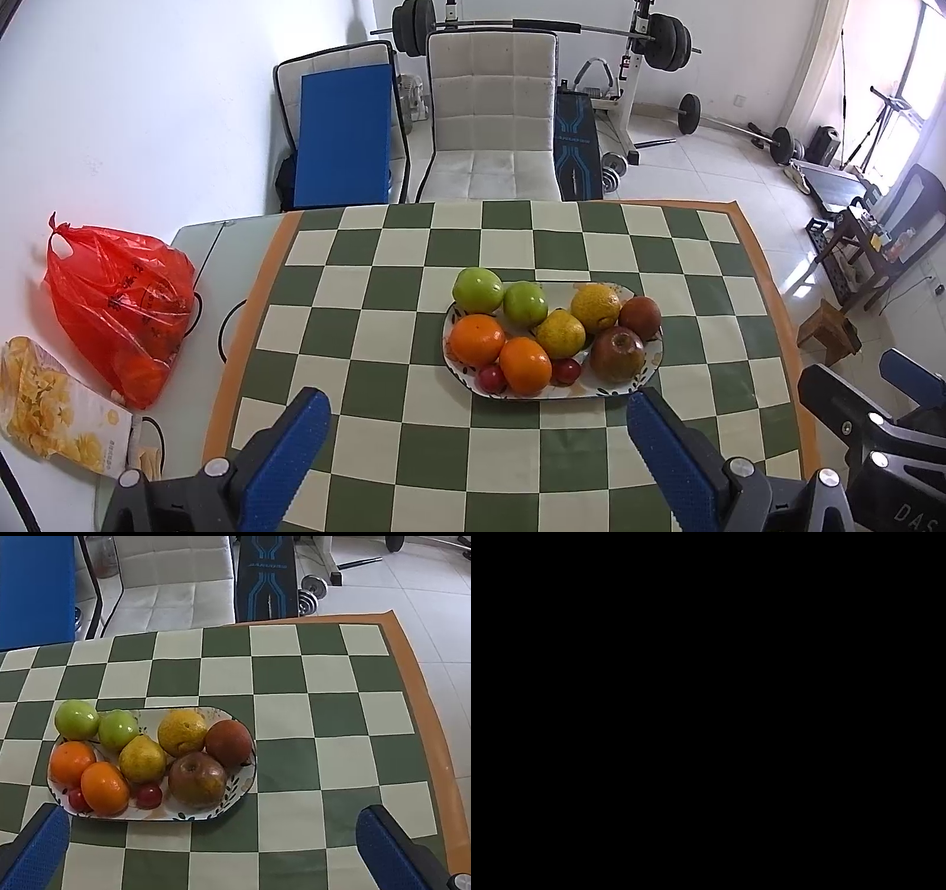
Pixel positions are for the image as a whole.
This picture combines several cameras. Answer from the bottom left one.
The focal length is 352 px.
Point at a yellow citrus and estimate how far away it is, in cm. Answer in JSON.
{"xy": [181, 730], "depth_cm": 39.8}
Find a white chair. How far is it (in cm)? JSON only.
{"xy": [169, 542], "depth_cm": 105.1}
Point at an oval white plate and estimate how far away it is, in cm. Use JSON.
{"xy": [240, 786], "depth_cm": 39.8}
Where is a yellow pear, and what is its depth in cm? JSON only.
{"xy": [143, 758], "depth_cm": 38.5}
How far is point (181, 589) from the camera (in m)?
1.136
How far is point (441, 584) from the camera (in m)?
1.743
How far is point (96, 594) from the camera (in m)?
1.171
